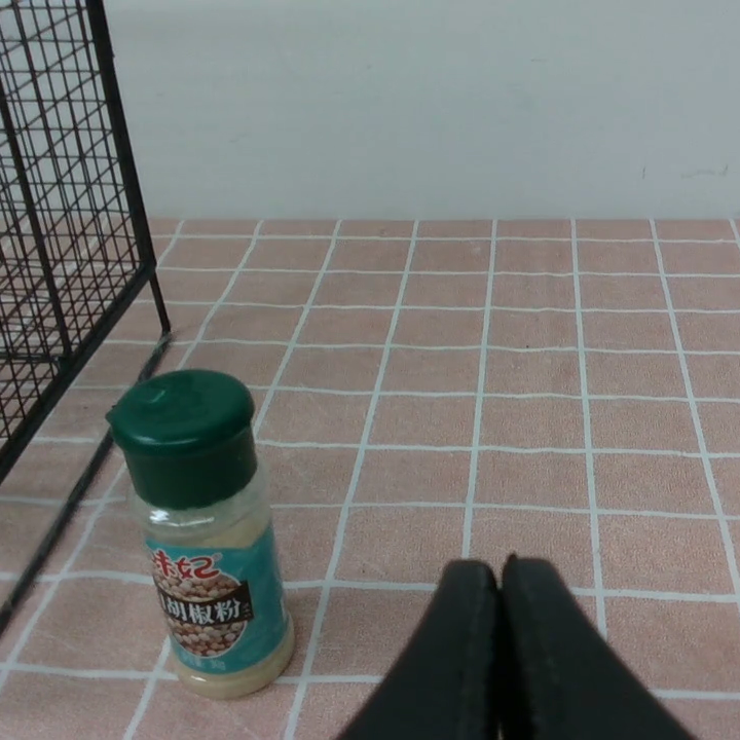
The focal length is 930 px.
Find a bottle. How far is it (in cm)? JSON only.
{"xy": [182, 417], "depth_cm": 25.1}
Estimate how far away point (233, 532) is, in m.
0.264
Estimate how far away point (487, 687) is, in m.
0.085
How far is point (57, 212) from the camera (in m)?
0.596
